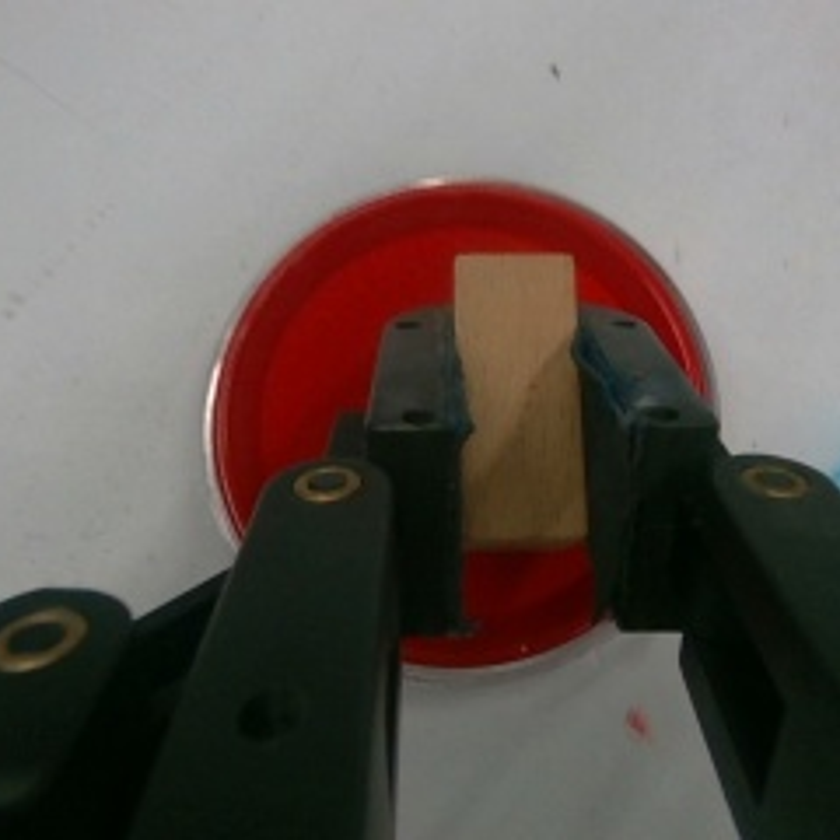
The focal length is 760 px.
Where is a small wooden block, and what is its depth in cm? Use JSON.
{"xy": [516, 358], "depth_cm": 10.2}
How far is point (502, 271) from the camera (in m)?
0.102
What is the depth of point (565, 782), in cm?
11.9
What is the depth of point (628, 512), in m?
0.084
